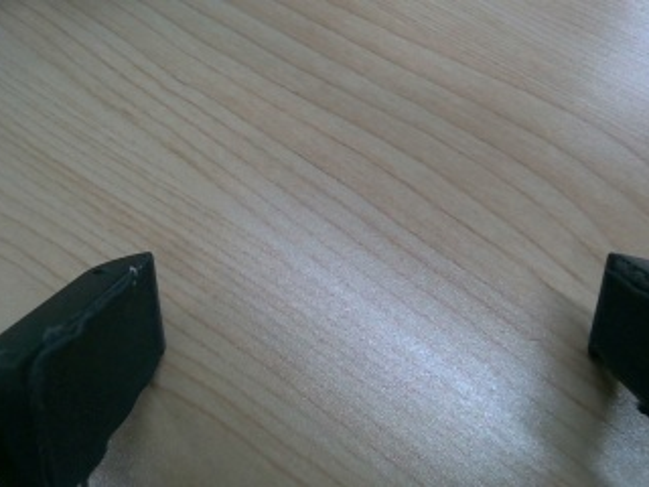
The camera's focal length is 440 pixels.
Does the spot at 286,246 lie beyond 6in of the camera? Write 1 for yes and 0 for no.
0
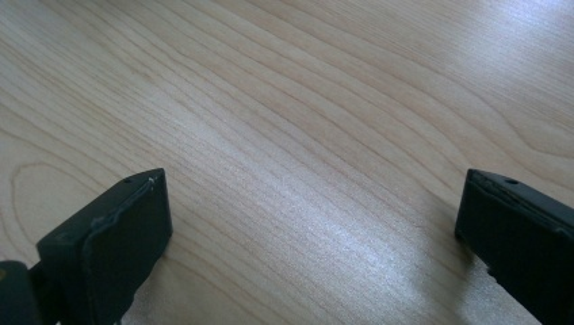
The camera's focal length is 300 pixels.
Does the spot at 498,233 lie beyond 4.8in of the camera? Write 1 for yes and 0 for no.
0
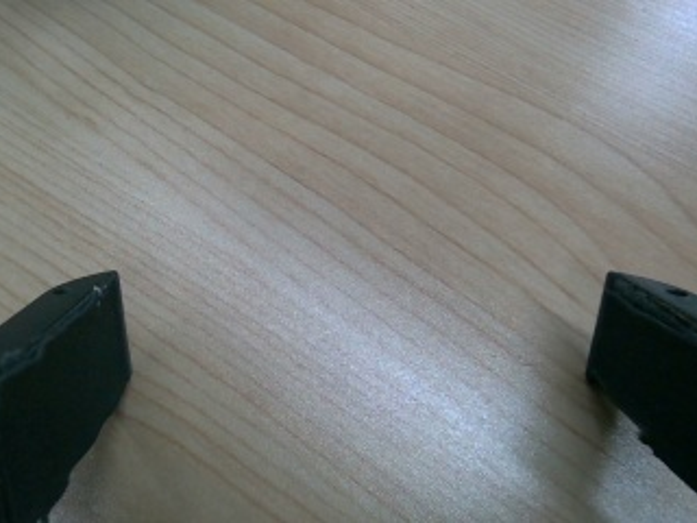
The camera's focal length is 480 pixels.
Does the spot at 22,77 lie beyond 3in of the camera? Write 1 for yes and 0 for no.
1
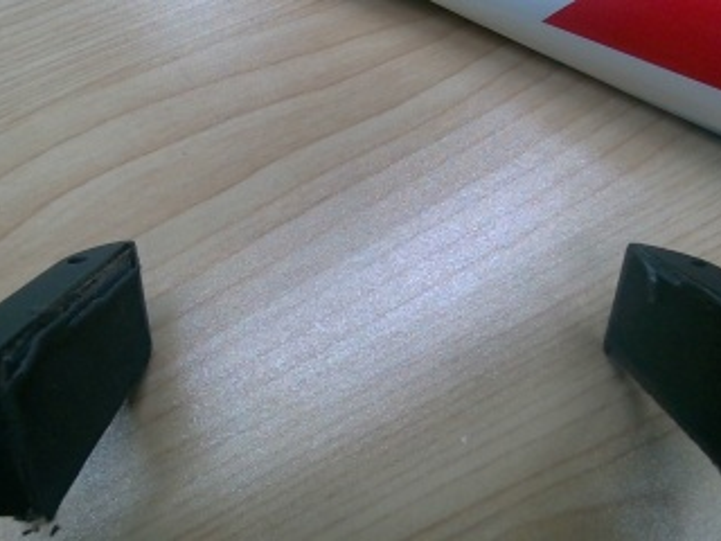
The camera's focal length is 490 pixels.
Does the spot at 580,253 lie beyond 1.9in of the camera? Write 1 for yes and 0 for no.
1
